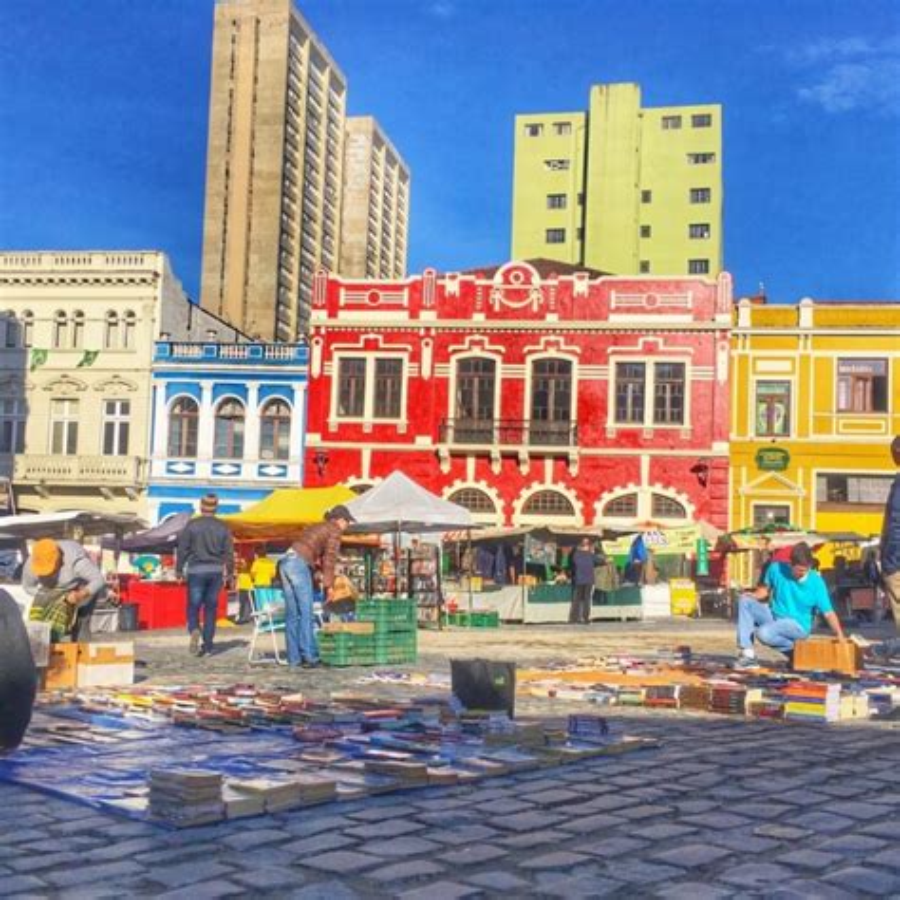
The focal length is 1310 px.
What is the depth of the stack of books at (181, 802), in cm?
515.6
